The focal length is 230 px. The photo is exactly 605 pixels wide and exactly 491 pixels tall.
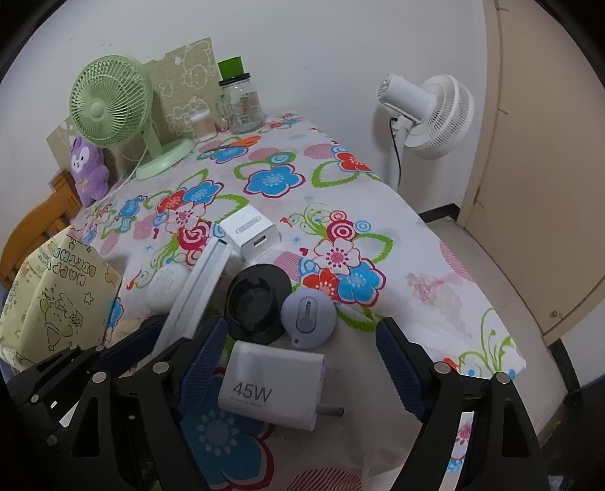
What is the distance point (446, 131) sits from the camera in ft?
1.394

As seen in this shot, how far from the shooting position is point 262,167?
1.070ft

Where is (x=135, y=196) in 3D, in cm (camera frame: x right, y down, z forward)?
(-33.7, -12.7, 37.8)

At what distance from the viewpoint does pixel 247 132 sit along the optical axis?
463 millimetres

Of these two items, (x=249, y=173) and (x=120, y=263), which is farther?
(x=249, y=173)

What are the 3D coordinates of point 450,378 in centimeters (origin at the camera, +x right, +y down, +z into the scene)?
(5.4, 4.3, 6.3)

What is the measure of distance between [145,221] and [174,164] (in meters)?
0.215

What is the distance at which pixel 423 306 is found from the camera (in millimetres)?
154

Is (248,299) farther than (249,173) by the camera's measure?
No

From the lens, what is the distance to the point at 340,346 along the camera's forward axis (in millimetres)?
147

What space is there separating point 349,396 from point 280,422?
4.7cm

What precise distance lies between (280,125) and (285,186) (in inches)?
10.60

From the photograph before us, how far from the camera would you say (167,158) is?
43.0 cm

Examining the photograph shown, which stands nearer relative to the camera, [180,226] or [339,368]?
[339,368]

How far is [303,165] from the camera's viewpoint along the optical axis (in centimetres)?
31.2

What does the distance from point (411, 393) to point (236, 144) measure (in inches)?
19.08

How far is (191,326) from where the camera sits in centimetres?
13.6

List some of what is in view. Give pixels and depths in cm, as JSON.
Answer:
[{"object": "floral worktop", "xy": [435, 264], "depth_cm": 17.5}]
